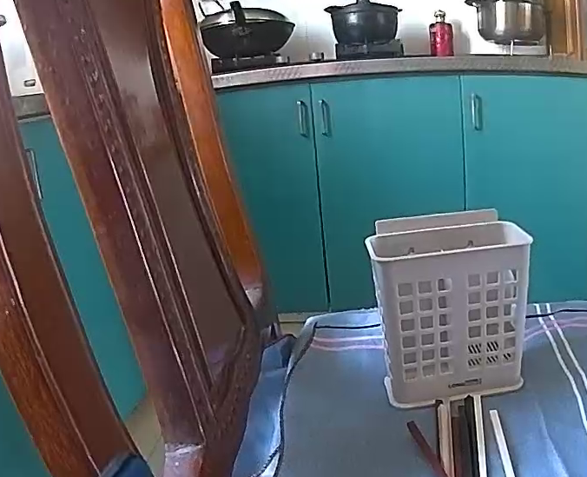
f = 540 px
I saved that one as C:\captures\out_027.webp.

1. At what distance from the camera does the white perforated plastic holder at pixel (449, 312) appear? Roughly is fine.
0.45 metres or so.
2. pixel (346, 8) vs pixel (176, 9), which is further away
Pixel (346, 8) lies farther out.
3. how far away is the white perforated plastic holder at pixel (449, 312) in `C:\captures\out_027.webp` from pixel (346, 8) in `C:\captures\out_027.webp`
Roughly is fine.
Roughly 1.40 metres in a straight line.
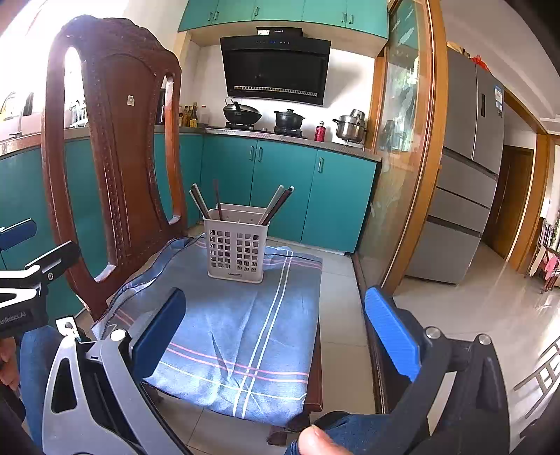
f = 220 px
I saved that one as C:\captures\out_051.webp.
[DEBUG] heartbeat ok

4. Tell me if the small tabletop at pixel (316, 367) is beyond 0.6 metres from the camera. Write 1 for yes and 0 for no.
0
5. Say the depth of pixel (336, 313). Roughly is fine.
About 1.05 metres.
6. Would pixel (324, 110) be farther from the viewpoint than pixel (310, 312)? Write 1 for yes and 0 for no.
1
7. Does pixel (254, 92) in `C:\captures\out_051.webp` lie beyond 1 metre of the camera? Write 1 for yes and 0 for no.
1
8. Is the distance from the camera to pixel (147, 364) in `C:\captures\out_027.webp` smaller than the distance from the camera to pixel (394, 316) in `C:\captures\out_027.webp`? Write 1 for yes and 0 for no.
1
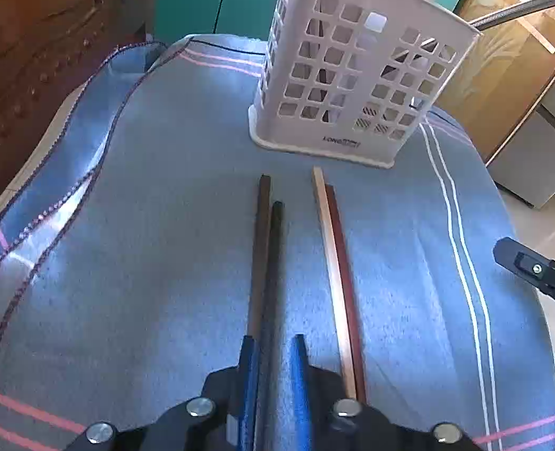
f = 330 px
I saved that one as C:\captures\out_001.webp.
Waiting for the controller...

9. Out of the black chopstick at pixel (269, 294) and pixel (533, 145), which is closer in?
It's the black chopstick at pixel (269, 294).
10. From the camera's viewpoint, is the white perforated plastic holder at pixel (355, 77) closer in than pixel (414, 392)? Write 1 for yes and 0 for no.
0
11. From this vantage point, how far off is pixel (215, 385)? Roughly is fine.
That's 0.08 metres.
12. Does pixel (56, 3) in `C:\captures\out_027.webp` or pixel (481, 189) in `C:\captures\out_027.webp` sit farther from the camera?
Pixel (481, 189) in `C:\captures\out_027.webp`, by depth.
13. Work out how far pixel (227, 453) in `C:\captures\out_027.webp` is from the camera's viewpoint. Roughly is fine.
About 0.34 metres from the camera.
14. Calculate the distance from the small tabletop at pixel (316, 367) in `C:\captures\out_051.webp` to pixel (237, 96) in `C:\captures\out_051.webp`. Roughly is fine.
That's roughly 2.09 metres.
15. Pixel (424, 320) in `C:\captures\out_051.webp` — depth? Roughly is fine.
I'd estimate 0.99 metres.
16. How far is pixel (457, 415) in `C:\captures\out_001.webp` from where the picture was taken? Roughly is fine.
Roughly 0.15 metres.
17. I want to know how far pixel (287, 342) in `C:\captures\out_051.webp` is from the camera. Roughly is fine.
It's about 0.34 metres away.
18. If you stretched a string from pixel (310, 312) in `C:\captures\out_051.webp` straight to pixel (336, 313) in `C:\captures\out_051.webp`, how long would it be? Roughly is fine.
Just about 0.73 metres.
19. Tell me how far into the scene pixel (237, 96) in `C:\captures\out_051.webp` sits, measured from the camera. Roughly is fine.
1.72 metres, roughly.
